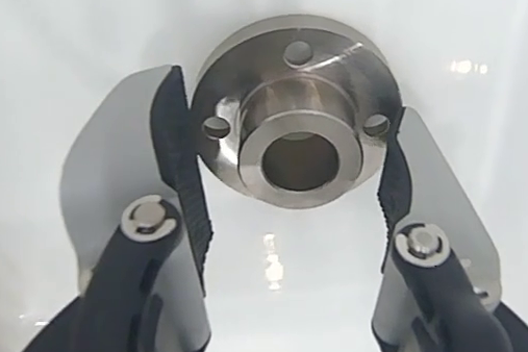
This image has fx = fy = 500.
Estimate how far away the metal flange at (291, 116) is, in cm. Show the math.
Actual size ≈ 4.9 cm
Edge pixels: (262, 202), (324, 19)
Size in the image = √((324 − 262)² + (202 − 19)²) = 193 px
Distance from the camera = focal length × actual size / size in the image = 500 × 4.9 / 193 = 12.7 cm
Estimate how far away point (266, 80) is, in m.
0.121
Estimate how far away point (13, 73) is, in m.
0.128
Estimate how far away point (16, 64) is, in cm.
12.6
